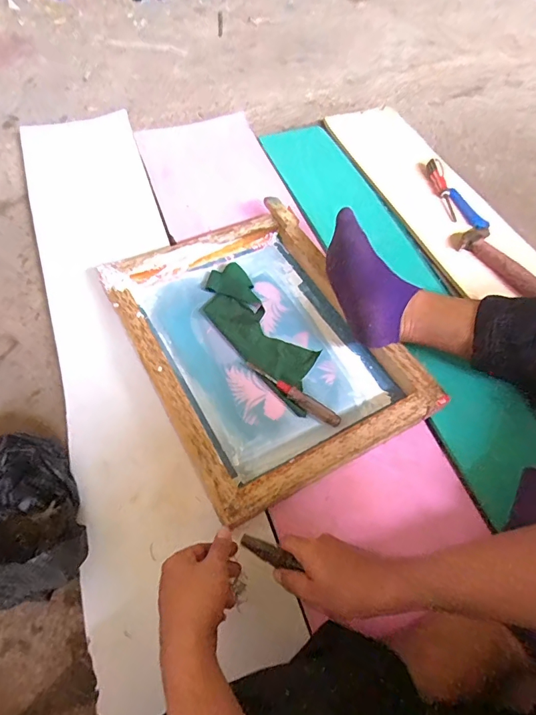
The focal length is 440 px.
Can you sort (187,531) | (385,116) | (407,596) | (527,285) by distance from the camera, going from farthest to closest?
(385,116) → (527,285) → (187,531) → (407,596)

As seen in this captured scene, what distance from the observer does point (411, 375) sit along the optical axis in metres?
0.658

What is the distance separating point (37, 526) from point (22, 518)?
1.9 cm

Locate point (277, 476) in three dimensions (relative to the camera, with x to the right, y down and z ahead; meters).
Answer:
(0.012, 0.158, 0.582)

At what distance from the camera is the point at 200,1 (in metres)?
1.411

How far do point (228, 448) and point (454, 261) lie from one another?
1.833 feet

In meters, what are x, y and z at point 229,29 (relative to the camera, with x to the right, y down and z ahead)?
(-0.110, -0.941, 1.255)

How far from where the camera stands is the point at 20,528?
0.512m

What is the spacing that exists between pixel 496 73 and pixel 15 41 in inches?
51.38

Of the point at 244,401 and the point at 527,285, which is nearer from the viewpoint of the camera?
the point at 244,401

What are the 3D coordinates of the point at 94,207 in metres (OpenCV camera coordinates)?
(-0.343, -0.297, 0.865)

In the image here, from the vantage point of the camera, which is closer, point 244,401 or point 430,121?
point 244,401

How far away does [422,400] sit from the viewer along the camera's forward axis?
0.637 m

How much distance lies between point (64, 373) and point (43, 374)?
57mm

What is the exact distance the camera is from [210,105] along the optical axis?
110.4cm

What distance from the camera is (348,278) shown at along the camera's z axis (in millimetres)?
733

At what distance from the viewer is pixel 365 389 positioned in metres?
0.683

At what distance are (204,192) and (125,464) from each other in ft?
1.922

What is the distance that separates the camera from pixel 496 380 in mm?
634

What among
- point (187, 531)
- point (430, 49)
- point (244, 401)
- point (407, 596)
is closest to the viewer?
point (407, 596)

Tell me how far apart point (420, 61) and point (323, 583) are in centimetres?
144.5

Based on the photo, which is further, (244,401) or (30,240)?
(30,240)

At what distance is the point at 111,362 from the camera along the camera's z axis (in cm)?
69.1
